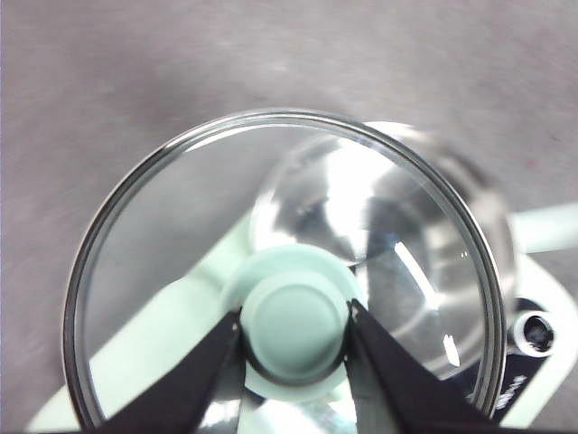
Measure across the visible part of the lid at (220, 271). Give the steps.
True span: about 15.1 cm
Edges: (72, 271), (495, 271)
Apparent span = 495 - 72 = 423 px
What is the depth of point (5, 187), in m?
0.39
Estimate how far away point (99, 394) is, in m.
0.27
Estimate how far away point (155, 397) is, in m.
0.08
